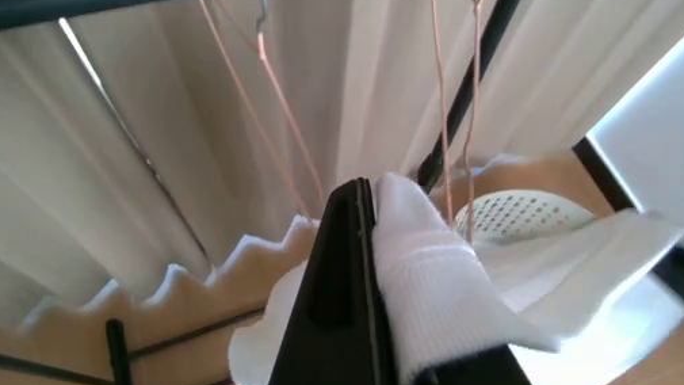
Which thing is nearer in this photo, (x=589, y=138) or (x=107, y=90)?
(x=107, y=90)

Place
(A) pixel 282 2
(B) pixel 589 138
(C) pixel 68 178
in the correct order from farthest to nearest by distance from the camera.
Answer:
1. (B) pixel 589 138
2. (C) pixel 68 178
3. (A) pixel 282 2

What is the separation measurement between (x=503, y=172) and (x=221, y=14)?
4.020 ft

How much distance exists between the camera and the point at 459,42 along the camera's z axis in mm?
847

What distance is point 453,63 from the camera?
2.953 feet

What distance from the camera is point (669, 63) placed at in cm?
124.4

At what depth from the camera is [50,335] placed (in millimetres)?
1240

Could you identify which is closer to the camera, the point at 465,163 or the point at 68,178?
the point at 68,178

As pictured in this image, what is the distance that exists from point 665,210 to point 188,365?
4.899 ft

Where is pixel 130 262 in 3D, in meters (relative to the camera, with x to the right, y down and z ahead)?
(-0.556, 0.184, 1.145)

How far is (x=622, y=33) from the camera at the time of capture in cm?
105.6

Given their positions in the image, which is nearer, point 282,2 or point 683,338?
point 282,2

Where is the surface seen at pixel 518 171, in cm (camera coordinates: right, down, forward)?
(63.0, -7.5, 158.7)

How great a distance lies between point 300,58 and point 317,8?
0.339ft

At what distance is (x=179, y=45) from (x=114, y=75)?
0.104 meters

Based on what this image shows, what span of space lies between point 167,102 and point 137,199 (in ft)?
1.057

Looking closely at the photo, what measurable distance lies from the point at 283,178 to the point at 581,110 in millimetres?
956

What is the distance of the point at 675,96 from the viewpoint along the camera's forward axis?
1247 mm

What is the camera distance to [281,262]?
1.387 meters

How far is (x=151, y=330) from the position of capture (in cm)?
126.2

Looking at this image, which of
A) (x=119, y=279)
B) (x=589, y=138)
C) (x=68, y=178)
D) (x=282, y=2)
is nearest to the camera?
(x=282, y=2)

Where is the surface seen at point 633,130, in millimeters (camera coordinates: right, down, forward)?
(922, -195, 1401)

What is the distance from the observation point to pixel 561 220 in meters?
1.260
